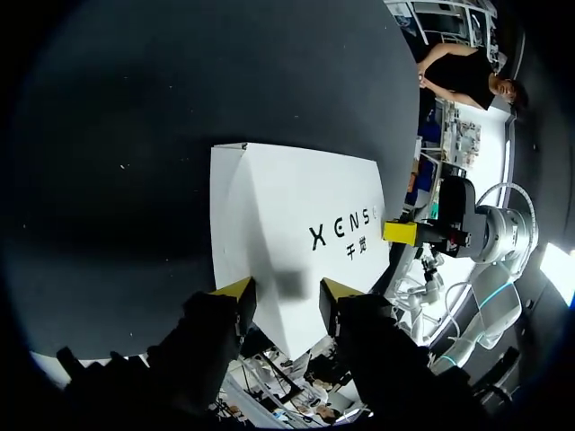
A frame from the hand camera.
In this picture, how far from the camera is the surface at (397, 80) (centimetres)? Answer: 31.1 cm, roughly.
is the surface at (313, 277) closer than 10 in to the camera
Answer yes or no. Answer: Yes
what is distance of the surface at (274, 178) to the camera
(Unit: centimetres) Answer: The camera is 10.8 cm from the surface at (274, 178).
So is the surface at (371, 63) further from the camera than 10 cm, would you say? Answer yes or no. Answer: Yes
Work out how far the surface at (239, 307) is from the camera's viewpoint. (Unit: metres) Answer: 0.076 m, roughly.
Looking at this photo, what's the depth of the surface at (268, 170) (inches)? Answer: It's 4.1 in away.
